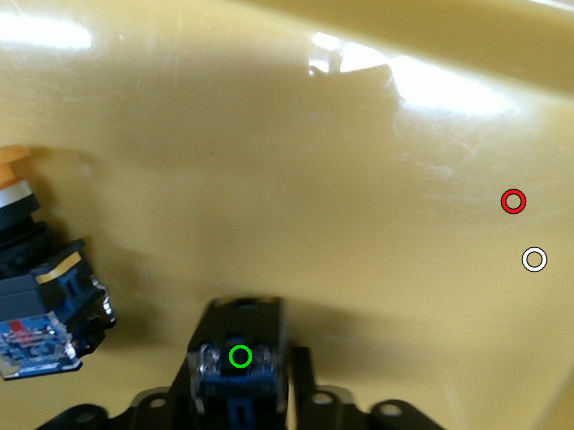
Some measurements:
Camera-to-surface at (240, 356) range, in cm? about 11.8 centimeters
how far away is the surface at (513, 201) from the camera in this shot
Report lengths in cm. about 13.1 centimeters
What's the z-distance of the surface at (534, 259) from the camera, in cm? about 13.6 centimeters
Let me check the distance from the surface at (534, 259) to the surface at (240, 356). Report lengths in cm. about 10.5 centimeters
